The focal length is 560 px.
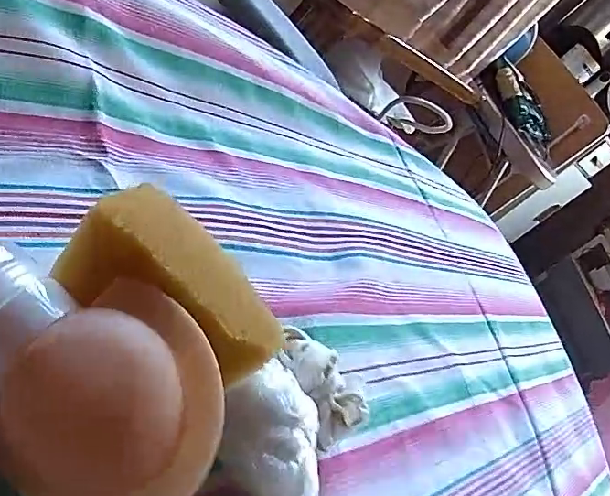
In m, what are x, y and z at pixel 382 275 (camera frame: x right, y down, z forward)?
(0.051, 0.016, 0.372)

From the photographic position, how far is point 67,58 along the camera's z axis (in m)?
0.247

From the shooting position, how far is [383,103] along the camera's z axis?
3.262ft

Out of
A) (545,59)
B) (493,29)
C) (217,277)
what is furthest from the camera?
(545,59)

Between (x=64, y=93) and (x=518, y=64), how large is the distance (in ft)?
6.670

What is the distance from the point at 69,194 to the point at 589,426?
579 millimetres

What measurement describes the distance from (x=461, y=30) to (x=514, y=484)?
4.465 feet

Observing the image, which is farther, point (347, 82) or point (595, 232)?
point (595, 232)

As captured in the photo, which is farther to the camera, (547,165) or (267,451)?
(547,165)

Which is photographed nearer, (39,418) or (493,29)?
(39,418)

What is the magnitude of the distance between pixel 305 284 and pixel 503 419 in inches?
8.00

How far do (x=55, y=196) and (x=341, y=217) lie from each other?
0.198m

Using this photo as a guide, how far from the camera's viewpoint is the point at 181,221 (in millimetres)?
177

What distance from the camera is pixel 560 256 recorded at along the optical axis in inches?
93.95

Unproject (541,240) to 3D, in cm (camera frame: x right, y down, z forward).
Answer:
(107.9, -10.1, 240.8)

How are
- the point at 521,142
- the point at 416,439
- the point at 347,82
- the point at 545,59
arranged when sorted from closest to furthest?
the point at 416,439 < the point at 347,82 < the point at 521,142 < the point at 545,59

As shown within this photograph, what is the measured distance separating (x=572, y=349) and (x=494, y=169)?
969 mm

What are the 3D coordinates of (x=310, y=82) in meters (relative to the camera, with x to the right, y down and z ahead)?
(0.011, -0.137, 0.456)

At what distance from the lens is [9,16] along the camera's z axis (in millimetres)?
224

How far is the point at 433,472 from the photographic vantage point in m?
0.296

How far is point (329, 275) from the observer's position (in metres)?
0.329

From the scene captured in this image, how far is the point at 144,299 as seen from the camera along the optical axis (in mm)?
156

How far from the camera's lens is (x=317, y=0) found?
77.3cm
